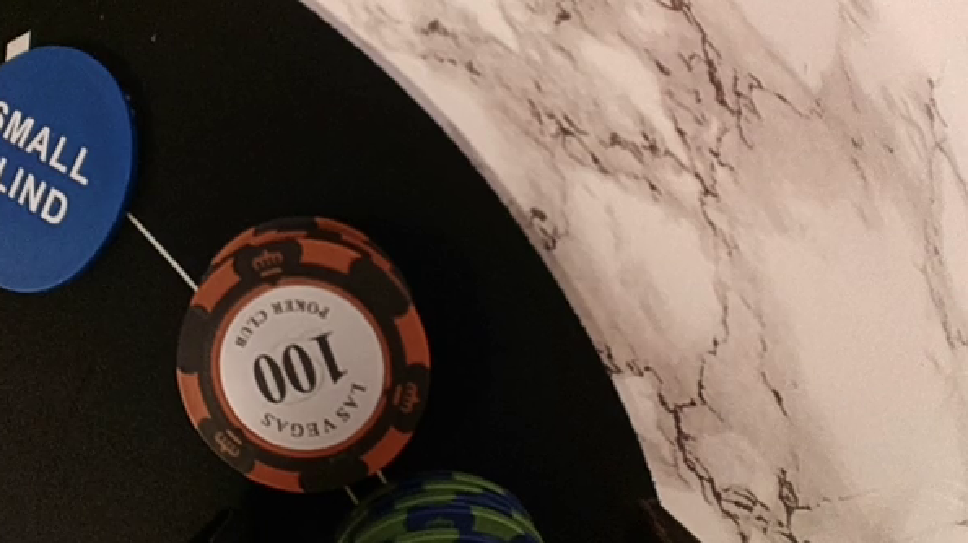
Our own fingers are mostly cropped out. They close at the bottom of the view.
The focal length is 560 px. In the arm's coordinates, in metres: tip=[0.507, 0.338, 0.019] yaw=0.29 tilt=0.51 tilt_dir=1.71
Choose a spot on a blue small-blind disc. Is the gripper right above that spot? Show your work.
Blue small-blind disc: pixel (41, 163)
Spot straight below the gripper: (439, 540)
Offset right in the picture ~ -0.076 m
Offset up in the picture ~ 0.071 m
Picture right, in the arm's axes = (cos(yaw), sin(yaw)) = (cos(0.29), sin(0.29)) = (0.958, 0.286)
Picture up, in the arm's axes = (-sin(yaw), cos(yaw)) = (-0.286, 0.958)
Move = offset right * picture right + offset up * picture up = -0.076 * (0.958, 0.286) + 0.071 * (-0.286, 0.958) = (-0.093, 0.046) m
Goal = tip + move = (0.507, 0.338) + (-0.093, 0.046) = (0.414, 0.384) m
Distance to move = sqrt((-0.093)**2 + 0.046**2) = 0.104 m
Lined up (within 0.02 m)? 0.104 >= 0.02, so no
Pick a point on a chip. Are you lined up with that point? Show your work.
Chip: pixel (305, 353)
Spot straight below the gripper: (439, 540)
Offset right in the picture ~ -0.021 m
Offset up in the picture ~ 0.037 m
Picture right, in the arm's axes = (cos(yaw), sin(yaw)) = (cos(0.29), sin(0.29)) = (0.958, 0.286)
Picture up, in the arm's axes = (-sin(yaw), cos(yaw)) = (-0.286, 0.958)
Move = offset right * picture right + offset up * picture up = -0.021 * (0.958, 0.286) + 0.037 * (-0.286, 0.958) = (-0.031, 0.029) m
Goal = tip + move = (0.507, 0.338) + (-0.031, 0.029) = (0.476, 0.367) m
Distance to move = sqrt((-0.031)**2 + 0.029**2) = 0.042 m
Lined up (within 0.02 m)? 0.042 >= 0.02, so no
